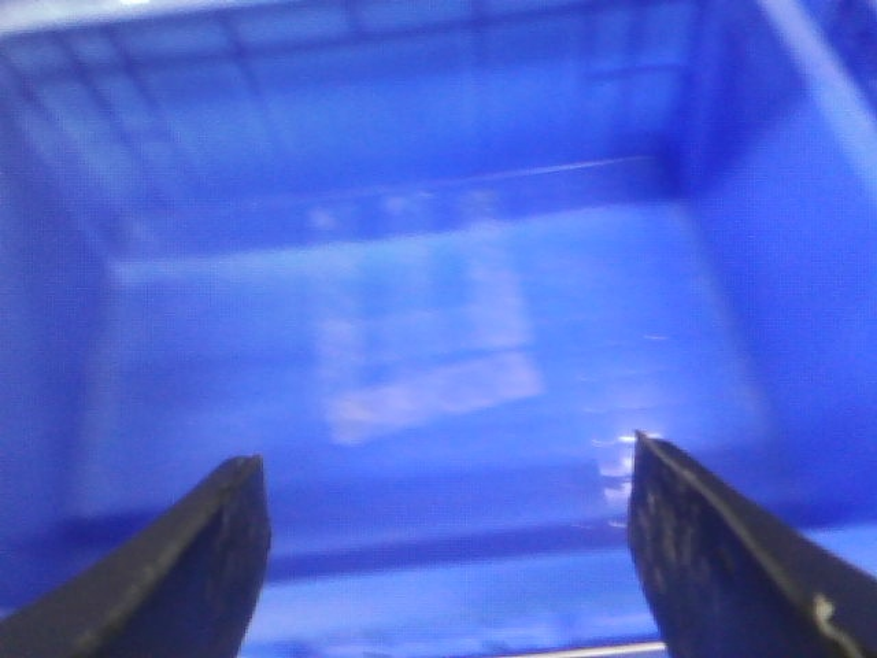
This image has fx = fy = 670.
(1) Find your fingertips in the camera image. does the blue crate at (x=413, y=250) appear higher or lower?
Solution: higher
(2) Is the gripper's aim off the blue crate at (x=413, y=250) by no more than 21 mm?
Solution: no
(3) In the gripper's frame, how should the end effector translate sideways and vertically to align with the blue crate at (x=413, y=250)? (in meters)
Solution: 0.016 to the left, 0.047 down
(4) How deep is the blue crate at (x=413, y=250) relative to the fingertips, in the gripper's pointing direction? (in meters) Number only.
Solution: 0.338
